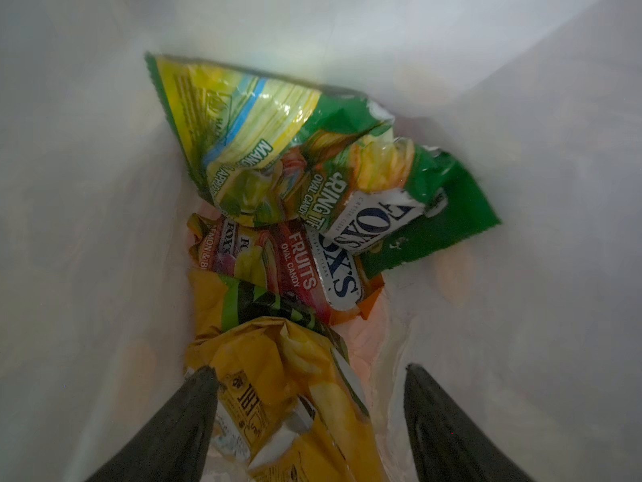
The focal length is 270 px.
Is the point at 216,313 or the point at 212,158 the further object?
the point at 216,313

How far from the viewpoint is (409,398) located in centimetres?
9.5

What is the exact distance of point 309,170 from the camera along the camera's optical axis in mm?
130

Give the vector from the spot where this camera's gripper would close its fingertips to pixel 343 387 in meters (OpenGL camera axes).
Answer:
(0.018, -0.028, -0.057)

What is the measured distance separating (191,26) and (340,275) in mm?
180

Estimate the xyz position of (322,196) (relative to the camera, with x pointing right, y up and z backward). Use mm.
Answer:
(0, 22, -143)

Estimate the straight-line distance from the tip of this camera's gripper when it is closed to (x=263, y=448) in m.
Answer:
0.086

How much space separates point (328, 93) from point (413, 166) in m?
0.043

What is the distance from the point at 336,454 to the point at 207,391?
0.090m

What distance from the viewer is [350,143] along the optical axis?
4.54 inches

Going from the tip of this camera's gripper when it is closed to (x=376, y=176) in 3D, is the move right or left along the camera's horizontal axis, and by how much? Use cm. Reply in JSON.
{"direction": "right", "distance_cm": 2.9}

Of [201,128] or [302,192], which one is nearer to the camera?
[201,128]

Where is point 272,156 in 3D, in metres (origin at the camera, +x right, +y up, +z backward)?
(-0.021, 0.034, -0.111)

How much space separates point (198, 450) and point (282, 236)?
14.5 centimetres

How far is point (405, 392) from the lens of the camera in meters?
0.099

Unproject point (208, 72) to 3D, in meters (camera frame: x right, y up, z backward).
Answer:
(-0.037, 0.051, -0.083)

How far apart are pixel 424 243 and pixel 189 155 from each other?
12.5 centimetres

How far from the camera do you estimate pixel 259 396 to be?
6.11 inches

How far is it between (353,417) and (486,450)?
0.322ft

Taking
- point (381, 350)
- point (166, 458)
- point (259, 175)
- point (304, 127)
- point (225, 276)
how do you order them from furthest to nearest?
1. point (381, 350)
2. point (225, 276)
3. point (259, 175)
4. point (304, 127)
5. point (166, 458)

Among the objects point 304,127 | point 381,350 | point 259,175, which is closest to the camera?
point 304,127

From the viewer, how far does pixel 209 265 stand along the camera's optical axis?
193mm

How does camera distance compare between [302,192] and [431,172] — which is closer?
[431,172]

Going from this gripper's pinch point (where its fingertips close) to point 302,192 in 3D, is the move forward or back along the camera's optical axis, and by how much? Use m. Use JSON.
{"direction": "forward", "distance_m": 0.050}

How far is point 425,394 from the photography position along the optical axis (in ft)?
0.270

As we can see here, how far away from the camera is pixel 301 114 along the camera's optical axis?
0.099 metres

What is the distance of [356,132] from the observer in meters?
0.109
